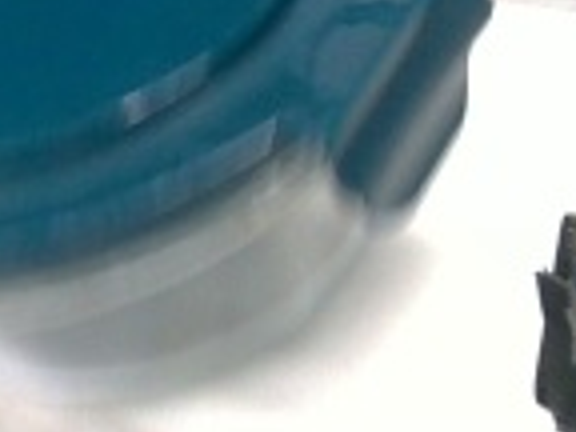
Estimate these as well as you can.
**Is the camera more than 300 millimetres away from the spot at pixel 498,386?**
Yes

**Is the spot at pixel 422,354 nearer to the camera than the spot at pixel 474,158, or the other way round?**
The spot at pixel 422,354

**How far does the camera sit from the spot at pixel 550,82? Spell it out.**
Four hundred ninety-three millimetres

**Tell me how far into the scene the spot at pixel 506,78 sits, measured from the camera. Spell it out.**
Five hundred one millimetres

